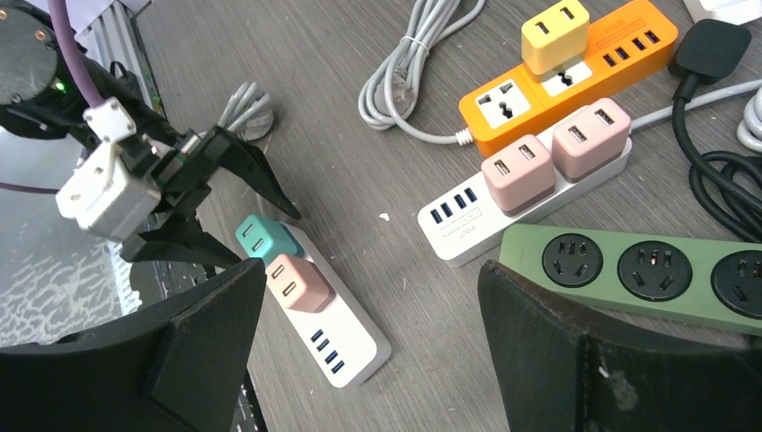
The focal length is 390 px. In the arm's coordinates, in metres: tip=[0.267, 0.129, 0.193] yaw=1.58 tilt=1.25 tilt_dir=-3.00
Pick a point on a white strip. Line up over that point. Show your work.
White strip: pixel (350, 333)
Where the gripper would land: (453, 317)
Offset right in the picture ≈ -0.076 m
Offset up in the picture ≈ -0.012 m
Picture right, in the arm's axes = (cos(yaw), sin(yaw)) = (cos(1.58), sin(1.58)) = (-0.009, 1.000)
Picture up, in the arm's axes = (-sin(yaw), cos(yaw)) = (-1.000, -0.009)
Move = offset right × picture right + offset up × picture up = -0.076 × (-0.009, 1.000) + (-0.012) × (-1.000, -0.009) = (0.013, -0.076) m
Goal = tip + move = (0.267, 0.129) + (0.013, -0.076) = (0.280, 0.053) m
Length of the move = √(0.013² + (-0.076)²) = 0.077 m
Lined up to begin with (within 0.02 m)? 0.077 ≥ 0.02, so no
